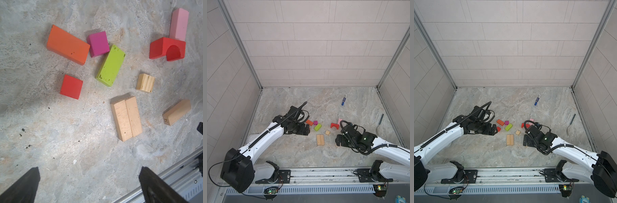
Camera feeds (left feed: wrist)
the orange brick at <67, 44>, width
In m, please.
0.033

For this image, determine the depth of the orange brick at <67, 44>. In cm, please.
16.8

